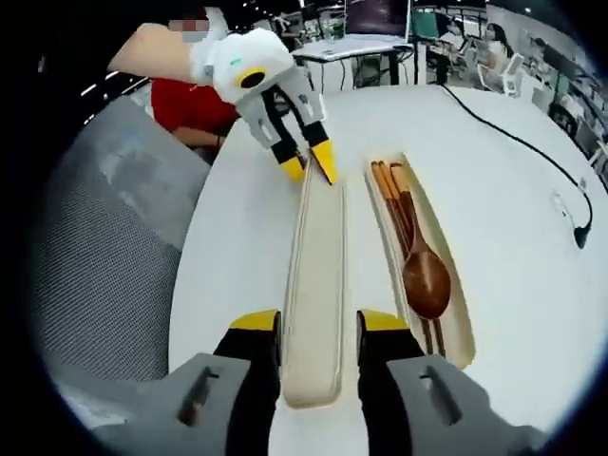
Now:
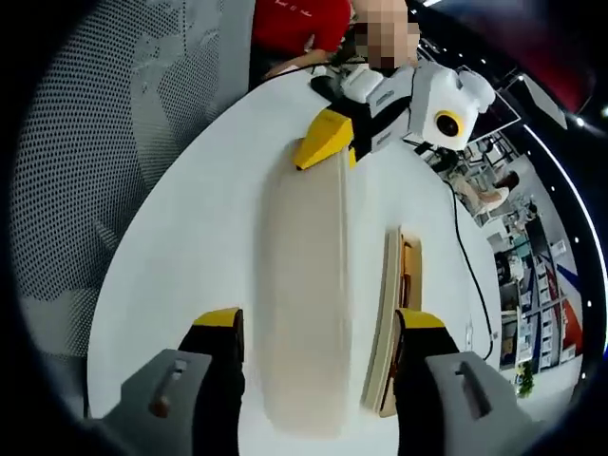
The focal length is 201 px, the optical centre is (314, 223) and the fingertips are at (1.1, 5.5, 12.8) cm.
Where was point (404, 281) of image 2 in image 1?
[400, 203]
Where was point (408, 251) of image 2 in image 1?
[398, 170]
